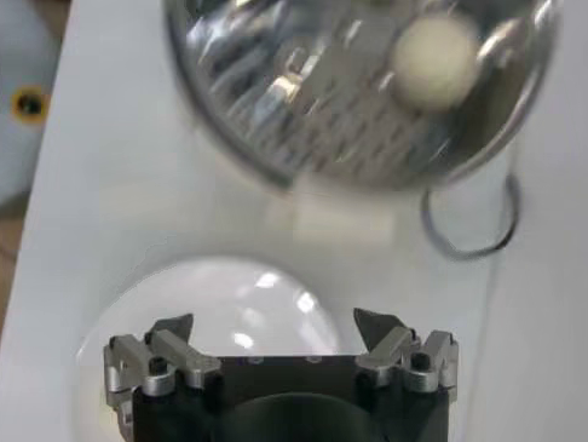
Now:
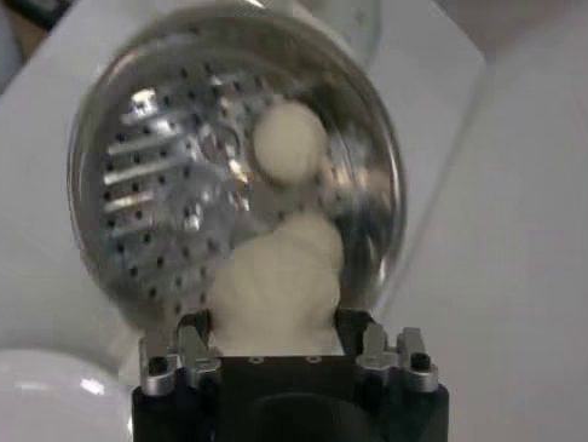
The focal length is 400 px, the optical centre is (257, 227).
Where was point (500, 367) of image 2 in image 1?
out of view
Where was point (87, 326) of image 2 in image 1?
[228, 230]
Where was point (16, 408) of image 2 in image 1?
[195, 319]
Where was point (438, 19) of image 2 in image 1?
out of view
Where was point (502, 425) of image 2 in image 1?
out of view
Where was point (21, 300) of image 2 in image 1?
[161, 224]
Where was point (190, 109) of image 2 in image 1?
out of view
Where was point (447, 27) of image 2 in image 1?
out of view
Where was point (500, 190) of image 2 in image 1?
out of view
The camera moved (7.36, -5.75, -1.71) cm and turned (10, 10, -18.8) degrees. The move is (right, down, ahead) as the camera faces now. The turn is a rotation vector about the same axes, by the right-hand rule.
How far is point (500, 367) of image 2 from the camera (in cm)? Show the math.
Same point in image 1: out of view, so can't triangulate
Depth by eye ≈ 45.6 cm
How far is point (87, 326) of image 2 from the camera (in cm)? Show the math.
Same point in image 1: (228, 230)
Lens distortion: small
With the camera's turn undone = (228, 230) rotated by (-10, -10, 18.8) degrees = (145, 279)
Disparity in x = 145 - 87 = 58 px
Pixels from centre = 145 - 257 = -112 px
Depth = (focal length · move right - pixels from centre · move ahead) / disparity = (400 · 7.36 - (-112) · (-1.71)) / 58 = (2944 - 191.52) / 58 = 2752.48 / 58 = 47.5 cm
